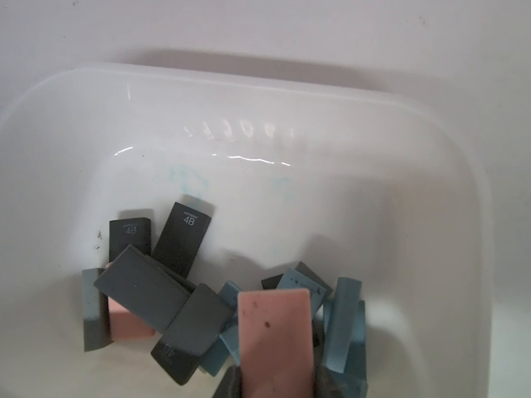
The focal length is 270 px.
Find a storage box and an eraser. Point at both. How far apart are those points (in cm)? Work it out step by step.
Storage box: pixel (23, 161), depth ≈ 15.1 cm
Eraser: pixel (274, 329), depth ≈ 9.2 cm
Gap in the image plane ≈ 15.4 cm
Depth gap = 15.1 - 9.2 = 5.9 cm
Straight-line distance = sqrt(gap in the image plane^2 + depth gap^2) = sqrt(15.4^2 + 5.9^2) = 16.5 cm
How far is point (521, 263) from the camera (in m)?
0.17
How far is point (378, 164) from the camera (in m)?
0.17
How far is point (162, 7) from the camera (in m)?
0.23
